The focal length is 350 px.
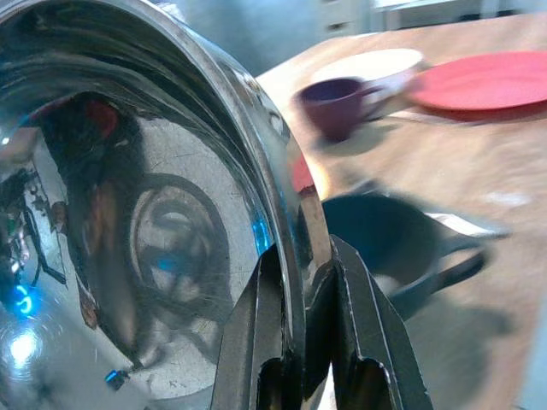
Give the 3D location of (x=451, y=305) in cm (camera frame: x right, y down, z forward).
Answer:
(11.2, 6.4, 22.5)

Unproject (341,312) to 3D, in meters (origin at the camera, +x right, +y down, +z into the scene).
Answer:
(0.013, 0.022, 0.071)

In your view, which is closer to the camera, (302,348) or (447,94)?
(302,348)

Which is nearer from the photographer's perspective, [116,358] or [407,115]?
[116,358]

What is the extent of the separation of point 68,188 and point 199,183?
2.81 inches

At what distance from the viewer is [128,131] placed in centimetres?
13.4

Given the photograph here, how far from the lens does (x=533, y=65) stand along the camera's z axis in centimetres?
45.5

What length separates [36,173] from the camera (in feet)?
0.502

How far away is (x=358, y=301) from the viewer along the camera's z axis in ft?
0.233

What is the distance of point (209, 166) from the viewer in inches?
4.74

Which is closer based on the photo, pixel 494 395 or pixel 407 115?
pixel 494 395

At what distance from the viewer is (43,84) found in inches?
5.19

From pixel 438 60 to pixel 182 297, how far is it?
2.085 feet

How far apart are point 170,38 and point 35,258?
14.2 cm

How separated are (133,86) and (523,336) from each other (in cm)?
23.8

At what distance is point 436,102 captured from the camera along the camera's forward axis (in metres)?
0.447

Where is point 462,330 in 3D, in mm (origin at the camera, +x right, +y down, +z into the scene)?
(113, 76, 211)

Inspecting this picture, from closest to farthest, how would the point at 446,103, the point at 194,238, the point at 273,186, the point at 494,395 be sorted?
the point at 273,186
the point at 194,238
the point at 494,395
the point at 446,103

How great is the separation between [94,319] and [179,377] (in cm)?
5.2

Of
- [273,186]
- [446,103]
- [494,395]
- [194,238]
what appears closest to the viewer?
[273,186]

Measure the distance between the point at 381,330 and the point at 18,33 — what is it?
134 millimetres

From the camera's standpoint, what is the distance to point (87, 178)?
0.495 ft

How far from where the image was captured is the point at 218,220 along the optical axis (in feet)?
0.413
